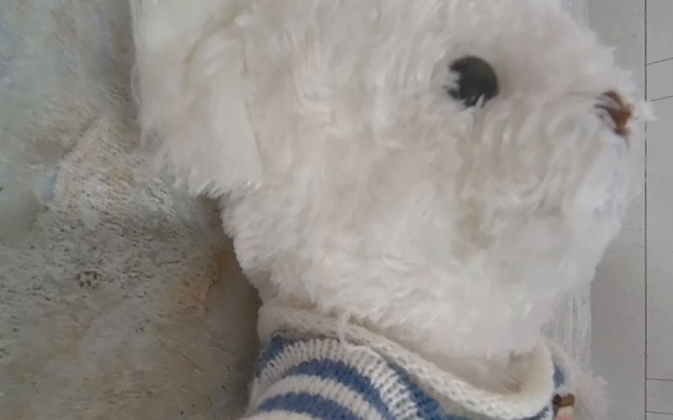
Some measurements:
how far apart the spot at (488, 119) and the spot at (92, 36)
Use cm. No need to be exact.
about 10 centimetres

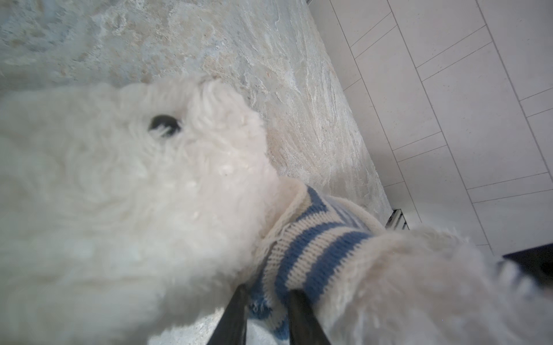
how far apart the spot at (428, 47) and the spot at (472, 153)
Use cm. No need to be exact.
about 28 centimetres

